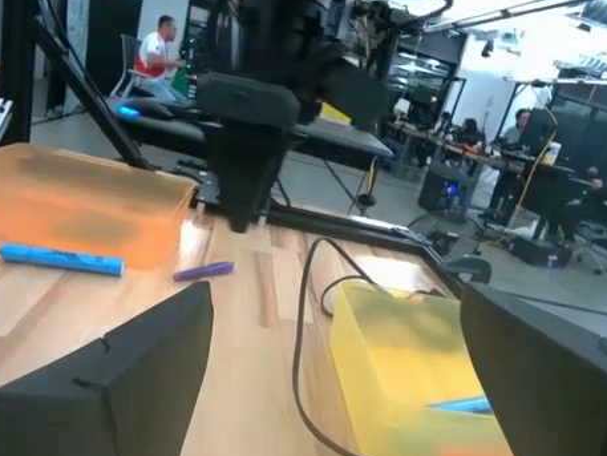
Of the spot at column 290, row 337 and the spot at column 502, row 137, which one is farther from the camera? spot at column 502, row 137
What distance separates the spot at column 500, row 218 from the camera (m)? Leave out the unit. 4.81
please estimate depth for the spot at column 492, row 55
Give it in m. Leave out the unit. 5.04
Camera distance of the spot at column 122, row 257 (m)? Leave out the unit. 0.51
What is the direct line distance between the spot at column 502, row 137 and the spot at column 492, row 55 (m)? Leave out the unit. 0.99
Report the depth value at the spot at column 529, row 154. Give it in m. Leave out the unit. 4.69
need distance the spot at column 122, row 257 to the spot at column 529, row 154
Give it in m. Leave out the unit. 5.04
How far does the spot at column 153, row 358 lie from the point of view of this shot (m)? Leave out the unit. 0.07
